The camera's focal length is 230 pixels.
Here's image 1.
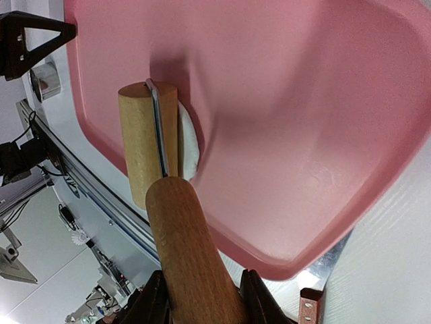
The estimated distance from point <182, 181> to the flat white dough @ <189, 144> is 1.6 inches.
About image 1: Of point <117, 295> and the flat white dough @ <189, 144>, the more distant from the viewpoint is point <117, 295>.
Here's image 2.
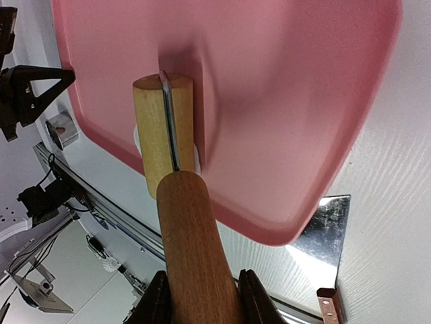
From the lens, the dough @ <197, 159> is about 7.0 inches away.
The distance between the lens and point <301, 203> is 6.3 inches.
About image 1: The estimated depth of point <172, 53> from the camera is 5.4 inches.
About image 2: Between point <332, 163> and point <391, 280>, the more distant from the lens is point <391, 280>.
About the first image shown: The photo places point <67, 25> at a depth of 7.1 inches.
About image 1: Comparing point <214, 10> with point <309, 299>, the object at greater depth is point <309, 299>.
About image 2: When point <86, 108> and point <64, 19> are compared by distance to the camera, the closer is point <64, 19>.
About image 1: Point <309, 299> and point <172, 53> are 9.1 inches apart.
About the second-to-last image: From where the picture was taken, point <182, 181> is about 4.9 inches away.
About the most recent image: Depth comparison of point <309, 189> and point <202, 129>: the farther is point <202, 129>.
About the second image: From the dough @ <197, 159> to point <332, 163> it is 3.9 inches.
